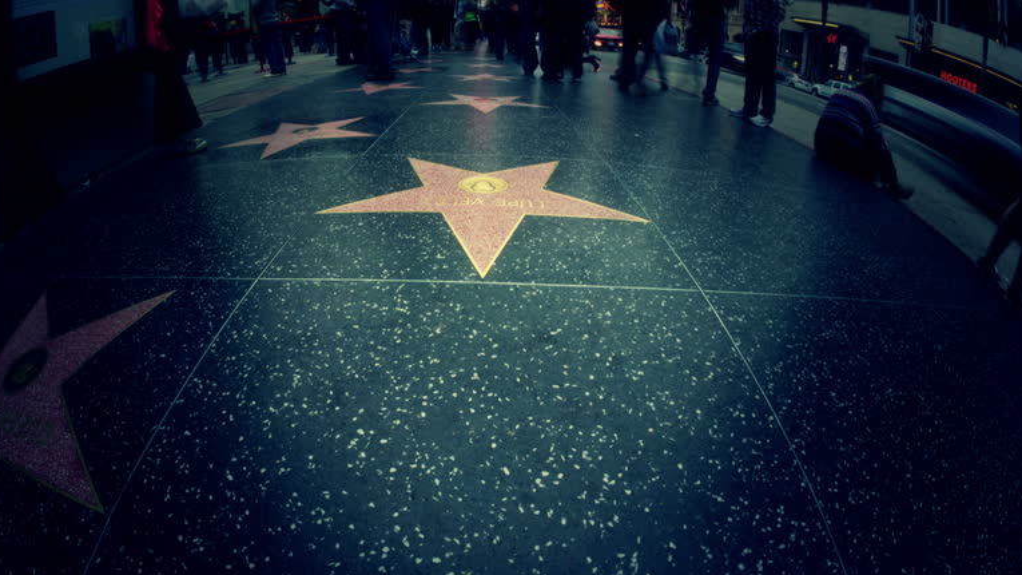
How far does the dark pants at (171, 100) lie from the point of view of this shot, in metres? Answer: around 3.433 metres
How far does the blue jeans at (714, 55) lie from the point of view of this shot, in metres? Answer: around 4.745 metres
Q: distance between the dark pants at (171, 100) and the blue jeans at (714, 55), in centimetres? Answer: around 362.5 centimetres
